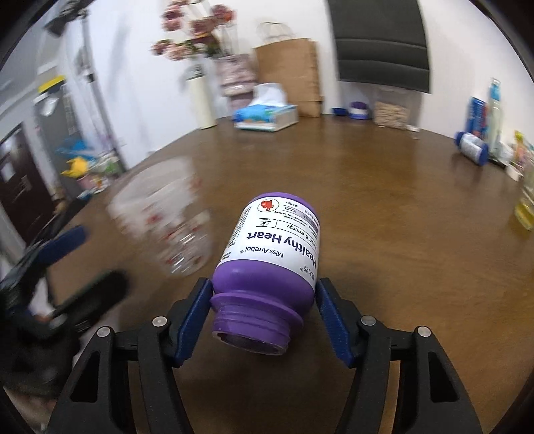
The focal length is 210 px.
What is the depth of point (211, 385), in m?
0.104
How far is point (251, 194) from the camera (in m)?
0.264
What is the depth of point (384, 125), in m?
0.444
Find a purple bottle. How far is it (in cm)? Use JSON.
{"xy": [270, 264], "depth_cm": 9.9}
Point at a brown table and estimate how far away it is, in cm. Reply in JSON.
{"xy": [401, 234], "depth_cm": 17.6}
